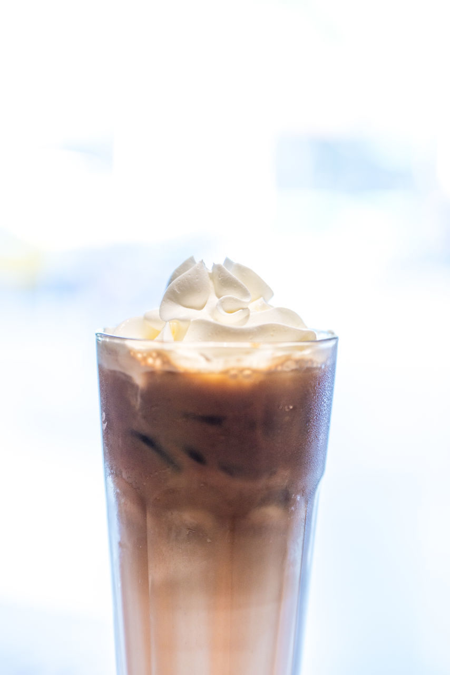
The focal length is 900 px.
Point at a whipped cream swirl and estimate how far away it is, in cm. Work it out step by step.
Position in the image: (216, 309)
Opposite edges: (106, 331), (315, 333)
Span in pixels = sqrt((315 - 106)^2 + (333 - 331)^2) = 209 px
Real span ≈ 7.4 cm
Depth = focal length * real span / span in pixels = 900 * 7.4 / 209 = 31.9 cm
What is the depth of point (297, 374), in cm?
29.5
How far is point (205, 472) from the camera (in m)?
0.292
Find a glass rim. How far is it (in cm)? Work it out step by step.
Position in the image: (223, 344)
Opposite edges: (97, 340), (336, 340)
Span in pixels = 336 - 97 = 239 px
Real span ≈ 7.7 cm
Depth = focal length * real span / span in pixels = 900 * 7.7 / 239 = 29.0 cm
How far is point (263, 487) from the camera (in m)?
0.298
